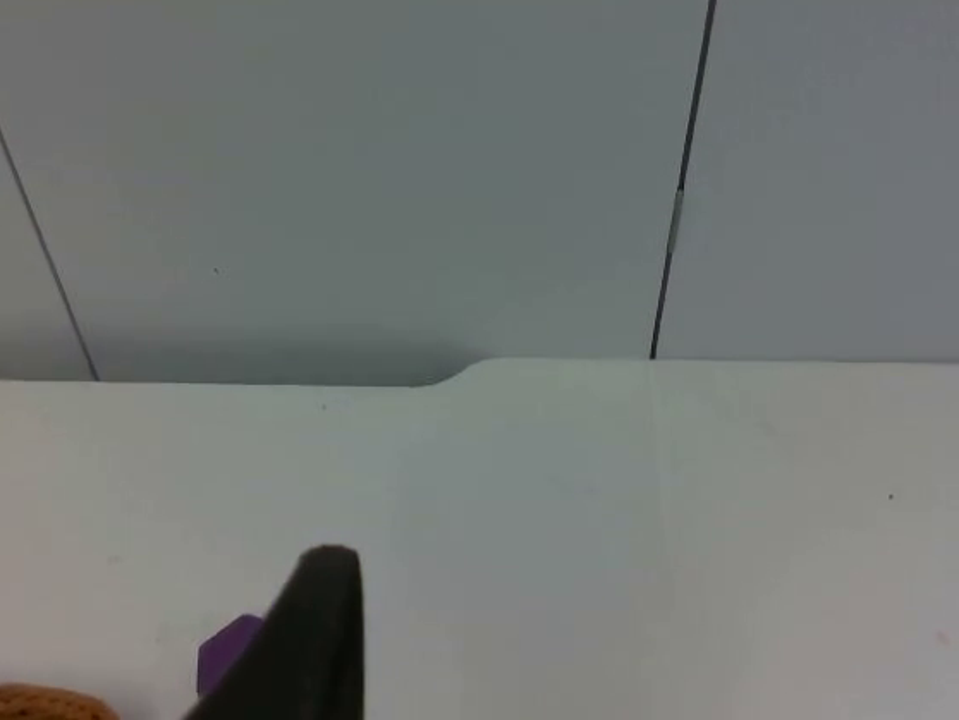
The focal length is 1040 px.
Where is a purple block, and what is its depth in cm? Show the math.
Position in the image: (220, 652)
Edge pixels: (196, 679), (250, 615)
Span in the image = sqrt((250 - 196)^2 + (679 - 615)^2) = 84 px
Real span ≈ 4.5 cm
Depth = focal length * real span / span in the image = 1040 * 4.5 / 84 = 55.7 cm
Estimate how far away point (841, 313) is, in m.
0.685
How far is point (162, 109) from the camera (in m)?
0.615
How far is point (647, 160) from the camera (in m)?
0.612
